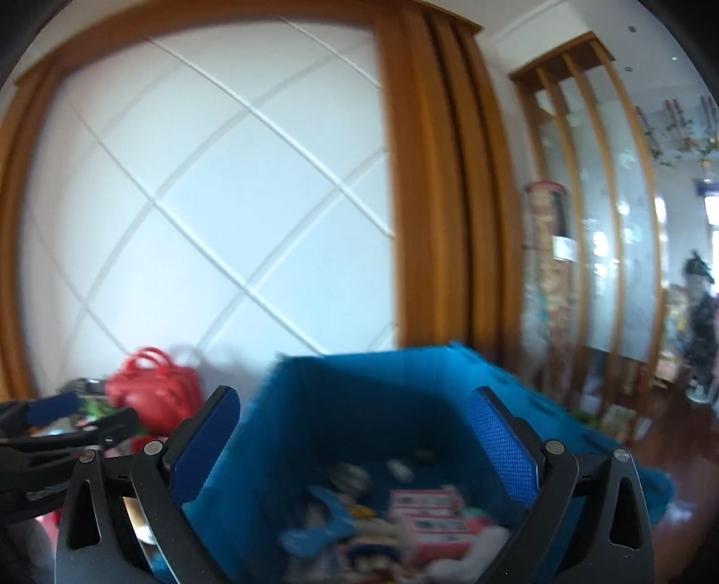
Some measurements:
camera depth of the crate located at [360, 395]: 60.2 centimetres
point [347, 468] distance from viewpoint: 51.5 centimetres
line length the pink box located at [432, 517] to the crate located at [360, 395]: 31.8 centimetres
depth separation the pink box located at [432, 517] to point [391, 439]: 27.3 centimetres
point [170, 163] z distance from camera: 63.5 centimetres
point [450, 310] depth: 79.2 centimetres
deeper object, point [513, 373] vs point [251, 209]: Point [513, 373]
